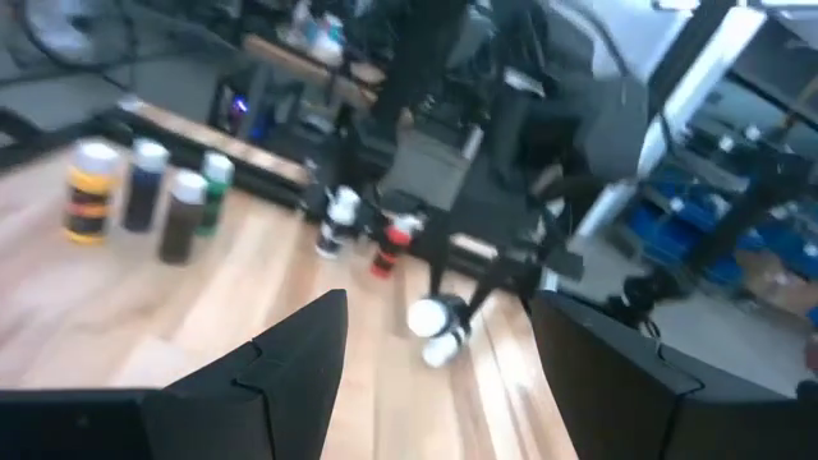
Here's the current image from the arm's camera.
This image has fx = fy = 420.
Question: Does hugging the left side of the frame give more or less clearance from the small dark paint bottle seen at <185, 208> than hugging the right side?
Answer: less

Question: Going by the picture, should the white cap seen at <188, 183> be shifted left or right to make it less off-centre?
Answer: right

